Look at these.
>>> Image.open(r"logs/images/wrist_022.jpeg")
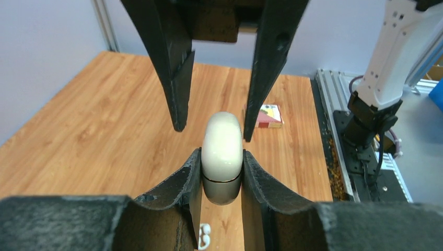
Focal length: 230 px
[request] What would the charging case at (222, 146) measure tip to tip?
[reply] around 5.4 cm
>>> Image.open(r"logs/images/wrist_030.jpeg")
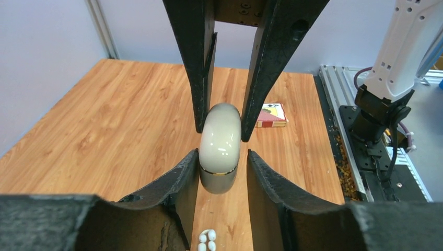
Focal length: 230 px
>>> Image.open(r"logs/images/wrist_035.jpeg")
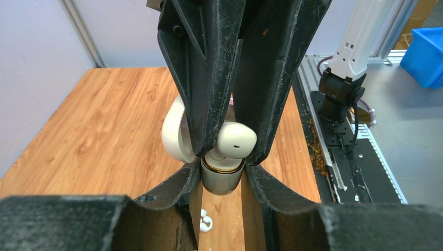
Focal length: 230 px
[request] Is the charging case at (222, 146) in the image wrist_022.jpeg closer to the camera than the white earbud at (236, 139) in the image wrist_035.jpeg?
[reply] no
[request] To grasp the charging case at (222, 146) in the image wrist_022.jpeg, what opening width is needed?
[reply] around 2.2 cm
